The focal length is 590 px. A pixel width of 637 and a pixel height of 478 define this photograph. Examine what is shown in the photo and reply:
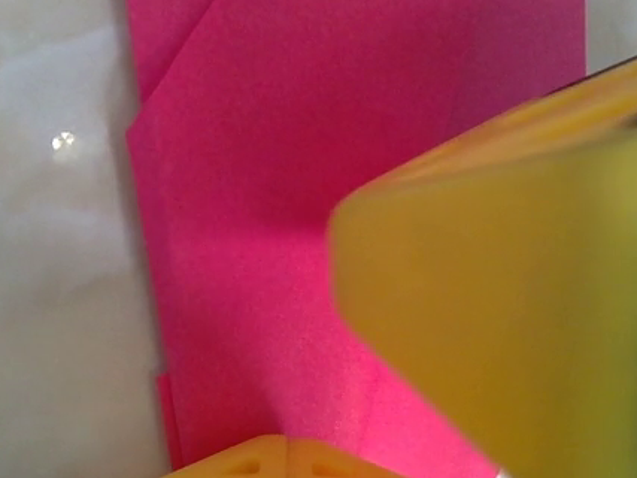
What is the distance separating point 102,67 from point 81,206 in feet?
0.057

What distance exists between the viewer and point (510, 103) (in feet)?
0.370

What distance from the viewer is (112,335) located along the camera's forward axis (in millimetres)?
76

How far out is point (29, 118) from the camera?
2.65 inches

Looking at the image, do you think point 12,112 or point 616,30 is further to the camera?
point 616,30

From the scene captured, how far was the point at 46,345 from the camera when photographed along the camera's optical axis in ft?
0.235

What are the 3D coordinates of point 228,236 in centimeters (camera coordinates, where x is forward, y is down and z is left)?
(8.3, 0.0, 1.3)

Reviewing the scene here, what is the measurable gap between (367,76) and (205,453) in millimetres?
62

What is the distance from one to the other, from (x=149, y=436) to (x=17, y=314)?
2.6 cm

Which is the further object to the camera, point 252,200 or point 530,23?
point 530,23

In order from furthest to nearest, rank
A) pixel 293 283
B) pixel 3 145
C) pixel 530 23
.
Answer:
pixel 530 23
pixel 293 283
pixel 3 145

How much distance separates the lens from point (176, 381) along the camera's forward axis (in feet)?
0.265

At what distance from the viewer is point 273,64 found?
0.083 m

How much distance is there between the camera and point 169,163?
7.6 cm

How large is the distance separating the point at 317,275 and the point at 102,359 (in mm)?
34

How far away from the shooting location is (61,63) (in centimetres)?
6.8

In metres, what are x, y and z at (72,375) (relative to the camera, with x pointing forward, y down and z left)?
(0.074, 0.018, 0.032)

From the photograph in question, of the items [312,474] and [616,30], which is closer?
[312,474]

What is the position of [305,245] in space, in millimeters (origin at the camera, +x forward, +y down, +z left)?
(90, 1, 2)

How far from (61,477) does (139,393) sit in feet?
0.048

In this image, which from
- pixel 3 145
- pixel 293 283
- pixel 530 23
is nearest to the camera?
pixel 3 145

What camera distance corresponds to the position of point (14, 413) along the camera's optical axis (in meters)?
0.070

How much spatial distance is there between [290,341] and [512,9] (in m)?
0.072
